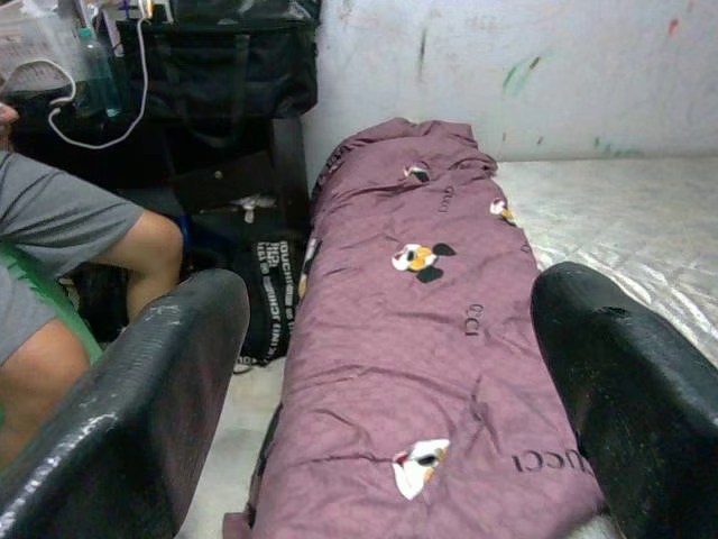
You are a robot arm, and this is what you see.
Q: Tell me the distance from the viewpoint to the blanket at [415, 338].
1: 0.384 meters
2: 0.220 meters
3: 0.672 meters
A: 3: 0.672 meters
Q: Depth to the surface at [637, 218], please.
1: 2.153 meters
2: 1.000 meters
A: 2: 1.000 meters
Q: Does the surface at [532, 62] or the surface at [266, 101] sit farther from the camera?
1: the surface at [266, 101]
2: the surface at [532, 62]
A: 2: the surface at [532, 62]
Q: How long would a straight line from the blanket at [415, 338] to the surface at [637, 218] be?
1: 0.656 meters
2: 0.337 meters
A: 1: 0.656 meters
